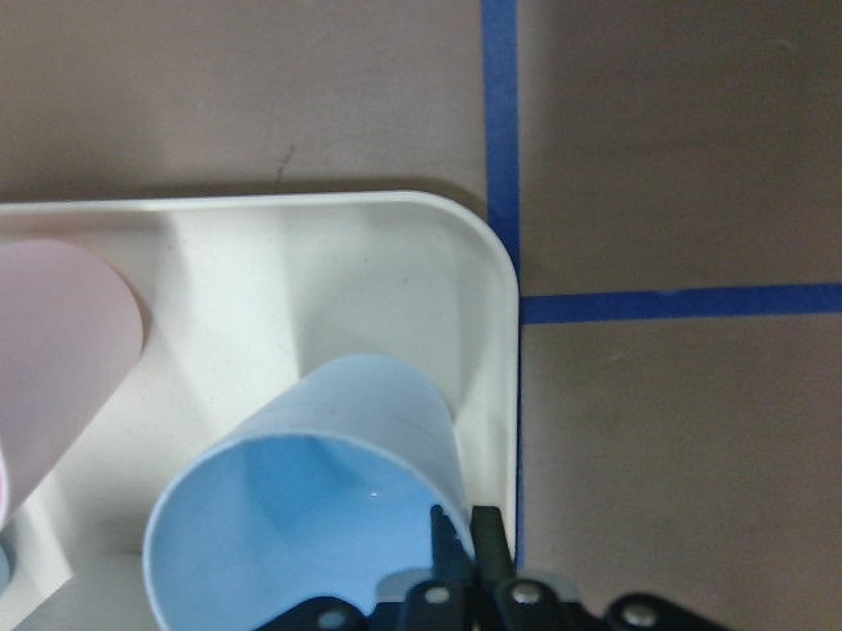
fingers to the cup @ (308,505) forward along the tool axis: 0.04 m
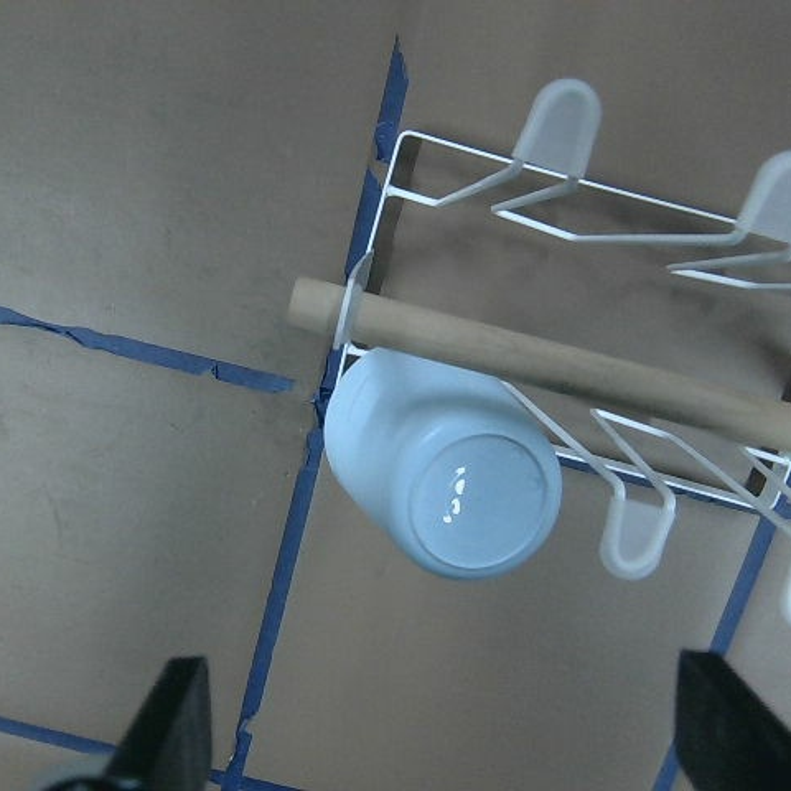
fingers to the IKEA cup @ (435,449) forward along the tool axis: 0.07 m
